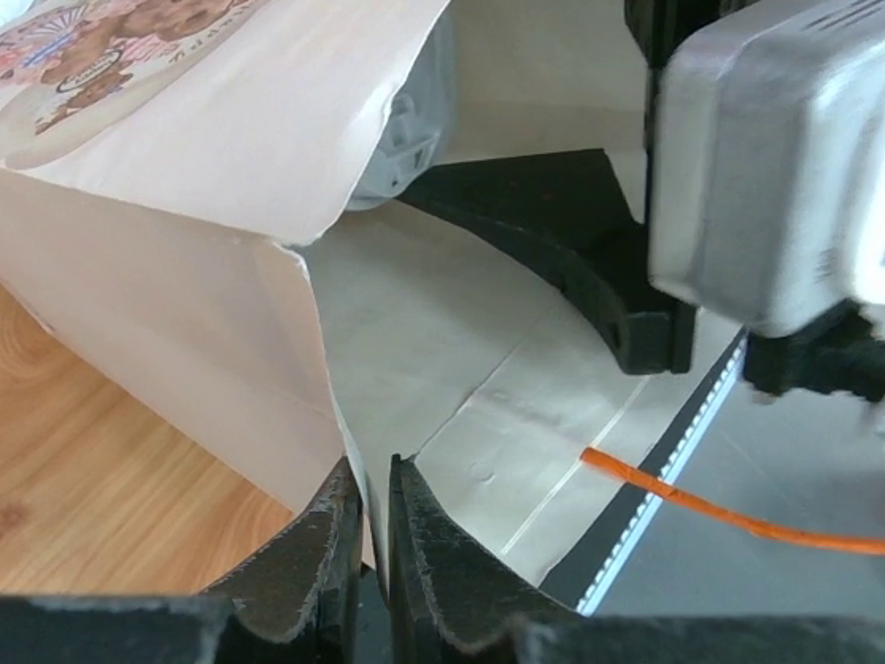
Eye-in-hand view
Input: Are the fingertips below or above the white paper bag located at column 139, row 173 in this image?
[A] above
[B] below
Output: [B] below
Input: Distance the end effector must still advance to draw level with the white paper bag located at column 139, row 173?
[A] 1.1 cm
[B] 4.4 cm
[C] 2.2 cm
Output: [B] 4.4 cm
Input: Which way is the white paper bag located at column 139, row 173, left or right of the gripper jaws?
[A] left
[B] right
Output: [A] left
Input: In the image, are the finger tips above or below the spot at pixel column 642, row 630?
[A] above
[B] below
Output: [A] above
